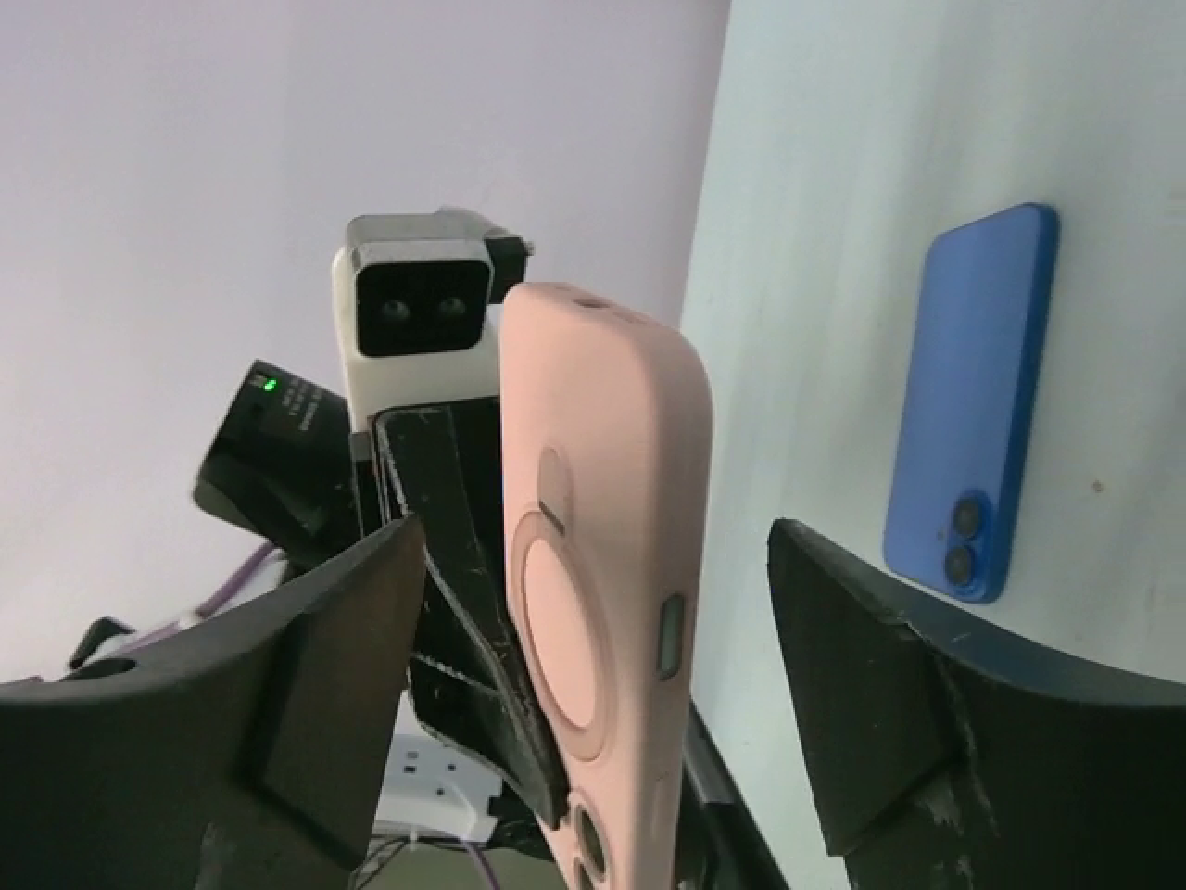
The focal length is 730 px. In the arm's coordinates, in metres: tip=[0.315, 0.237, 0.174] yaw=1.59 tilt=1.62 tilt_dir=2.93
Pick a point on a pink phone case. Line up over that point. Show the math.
Pink phone case: pixel (606, 403)
Going straight down, the gripper lands at: (595, 532)
Offset right in the image ~ 0.034 m
Offset up in the image ~ -0.005 m, ignoring height (the point only appears above the landing spot because of the viewpoint)
Image right, in the arm's axes = (cos(yaw), sin(yaw)) = (cos(1.59), sin(1.59)) = (-0.019, 1.000)
Image up, in the arm's axes = (-sin(yaw), cos(yaw)) = (-1.000, -0.019)
Move = offset right * image right + offset up * image up = 0.034 * (-0.019, 1.000) + (-0.005) * (-1.000, -0.019) = (0.004, 0.034) m
Goal = tip + move = (0.315, 0.237) + (0.004, 0.034) = (0.319, 0.271) m
Distance to move = sqrt(0.004**2 + 0.034**2) = 0.034 m
Already lined up (within 0.02 m)? 0.034 >= 0.02, so no
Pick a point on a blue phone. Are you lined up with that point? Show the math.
Blue phone: pixel (990, 267)
Going straight down, the gripper lands at: (595, 532)
Offset right in the image ~ 0.024 m
Offset up in the image ~ 0.150 m
Image right, in the arm's axes = (cos(yaw), sin(yaw)) = (cos(1.59), sin(1.59)) = (-0.019, 1.000)
Image up, in the arm's axes = (-sin(yaw), cos(yaw)) = (-1.000, -0.019)
Move = offset right * image right + offset up * image up = 0.024 * (-0.019, 1.000) + 0.150 * (-1.000, -0.019) = (-0.150, 0.021) m
Goal = tip + move = (0.315, 0.237) + (-0.150, 0.021) = (0.165, 0.258) m
Distance to move = sqrt((-0.150)**2 + 0.021**2) = 0.151 m
Lined up (within 0.02 m)? 0.151 >= 0.02, so no
